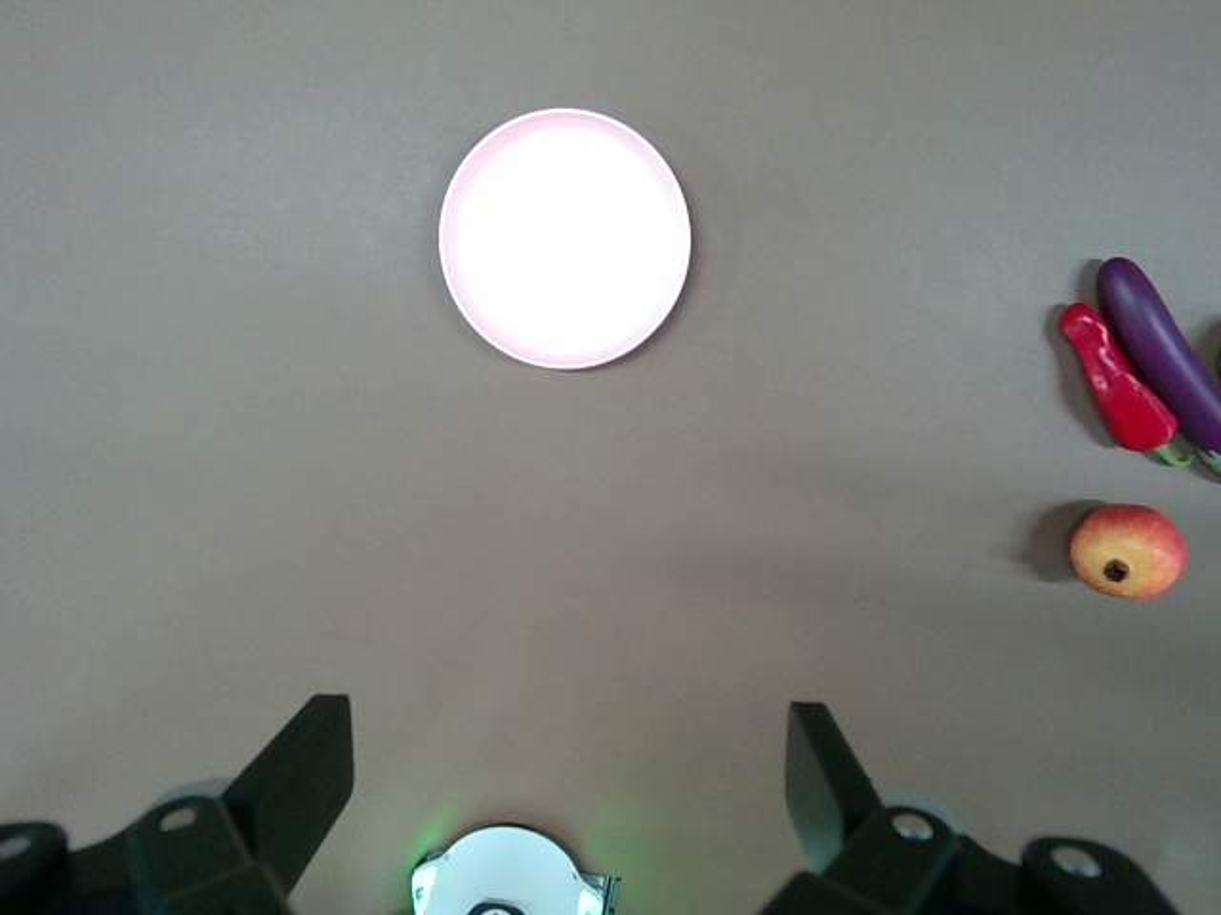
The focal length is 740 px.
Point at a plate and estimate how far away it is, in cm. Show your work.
Location: (565, 220)
Edges: (564, 109), (564, 368)
Apparent span = 368 - 109 = 259 px
True span ≈ 19.9 cm
Distance = focal length · true span / apparent span = 740 · 19.9 / 259 = 56.9 cm
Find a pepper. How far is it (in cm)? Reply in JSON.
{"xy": [1138, 418], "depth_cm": 59.3}
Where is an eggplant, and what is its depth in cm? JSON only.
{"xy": [1168, 363], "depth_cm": 57.8}
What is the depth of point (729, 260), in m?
0.605
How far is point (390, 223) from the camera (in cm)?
60.4
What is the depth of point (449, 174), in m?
0.595
